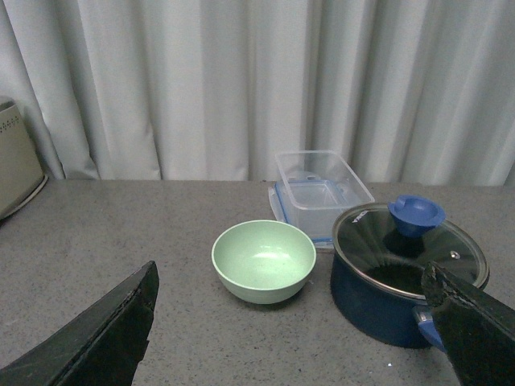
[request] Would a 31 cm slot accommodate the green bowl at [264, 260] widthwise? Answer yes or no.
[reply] yes
